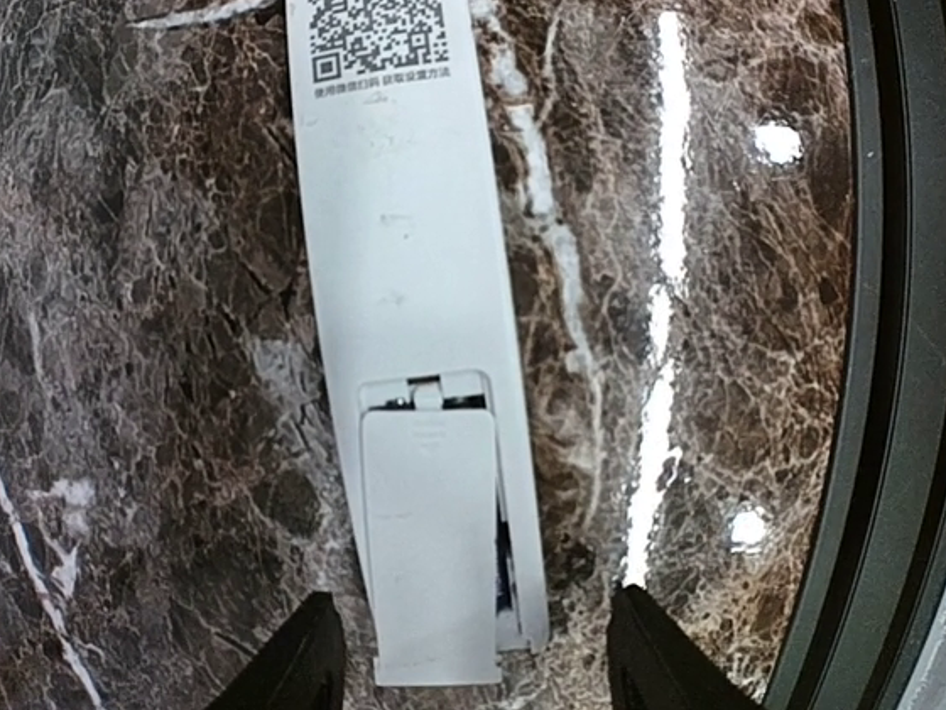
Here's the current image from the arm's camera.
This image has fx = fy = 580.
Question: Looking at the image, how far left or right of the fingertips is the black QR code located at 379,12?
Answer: Something like 18 mm left.

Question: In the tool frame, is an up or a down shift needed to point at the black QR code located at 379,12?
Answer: It's up.

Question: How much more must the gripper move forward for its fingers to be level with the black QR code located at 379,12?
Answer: 48 mm or so.

